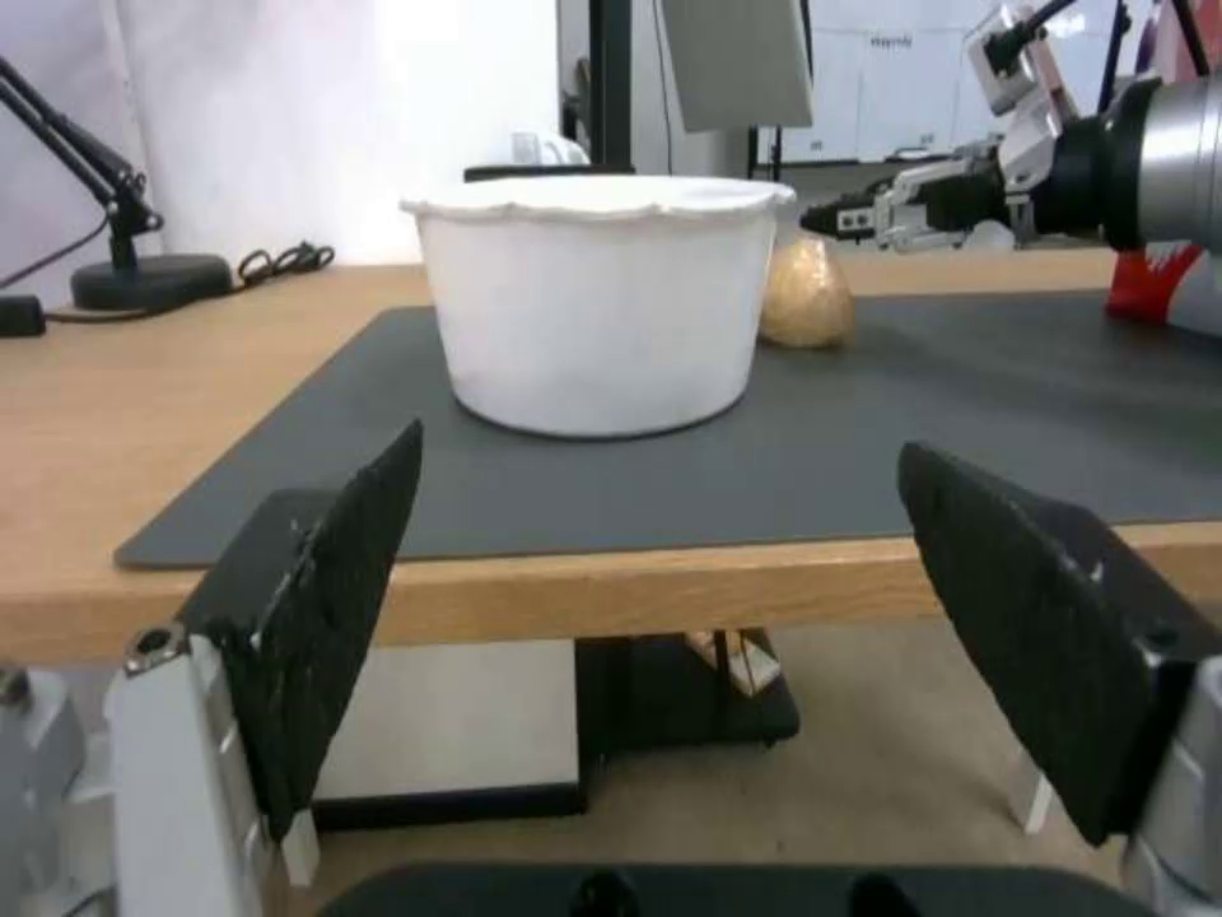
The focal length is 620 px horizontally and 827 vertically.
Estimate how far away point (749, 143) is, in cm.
277.9
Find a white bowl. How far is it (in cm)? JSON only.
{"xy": [600, 297], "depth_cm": 30.0}
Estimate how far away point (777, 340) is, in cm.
47.6
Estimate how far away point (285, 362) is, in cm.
47.6
